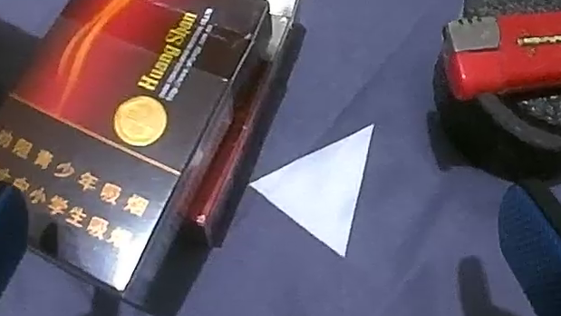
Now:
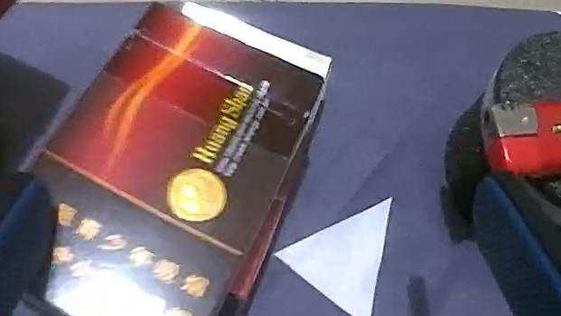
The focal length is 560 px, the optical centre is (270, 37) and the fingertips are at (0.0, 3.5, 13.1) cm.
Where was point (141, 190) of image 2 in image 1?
[91, 120]
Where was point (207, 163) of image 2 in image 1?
[151, 90]
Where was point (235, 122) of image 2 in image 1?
[178, 49]
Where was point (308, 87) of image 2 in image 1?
[250, 10]
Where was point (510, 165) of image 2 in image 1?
[467, 83]
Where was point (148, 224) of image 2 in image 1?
[95, 151]
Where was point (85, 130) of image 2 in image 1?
[43, 71]
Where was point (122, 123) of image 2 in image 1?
[75, 61]
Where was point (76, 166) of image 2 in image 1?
[34, 104]
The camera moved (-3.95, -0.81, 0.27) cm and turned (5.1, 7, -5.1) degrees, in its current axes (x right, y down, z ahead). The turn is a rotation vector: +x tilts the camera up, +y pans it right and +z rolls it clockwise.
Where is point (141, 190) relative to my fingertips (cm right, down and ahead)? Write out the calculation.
Match in image 1: (91, 120)
Lens distortion: small
Without the rotation = (91, 120) rotated by (-5.1, -7, 5.1) degrees = (-1, 157)
Parallax in x = -1 - 141 = -142 px
Pixels from centre = -1 - 270 = -271 px
Depth = (focal length × move right - pixels from centre × move ahead) / parallax = (560 × (-3.95) - (-271) × 0.27) / (-142) = (-2212 - (-73.17)) / (-142) = -2138.83 / (-142) = 15.1 cm
Right of the camera ≈ -3.6 cm
Down from the camera ≈ 4.3 cm
From the fingertips = (right, down, depth) - fingertips = (-3.6, 4.3, 15.1) - (0.0, 3.5, 13.1) = (-3.6, 0.8, 2.0) cm
Between the fingers? no
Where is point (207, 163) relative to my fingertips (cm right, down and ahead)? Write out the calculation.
Match in image 1: (151, 90)
Lens distortion: small
Without the rotation = (151, 90) rotated by (-5.1, -7, 5.1) degrees = (69, 129)
Parallax in x = 69 - 207 = -138 px
Pixels from centre = 69 - 270 = -201 px
Depth = (focal length × move right - pixels from centre × move ahead) / parallax = (560 × (-3.95) - (-201) × 0.27) / (-138) = (-2212 - (-54.27)) / (-138) = -2157.73 / (-138) = 15.6 cm
Right of the camera = (x - centre x) × depth / focal length = (207 - 270) × 15.6 / 560 = -1.8 cm
Down from the camera = (y - centre y) × depth / focal length = (163 - 37) × 15.6 / 560 = 3.5 cm
From the fingertips = (right, down, depth) - fingertips = (-1.8, 3.5, 15.6) - (0.0, 3.5, 13.1) = (-1.8, 0.0, 2.5) cm
Between the fingers? no
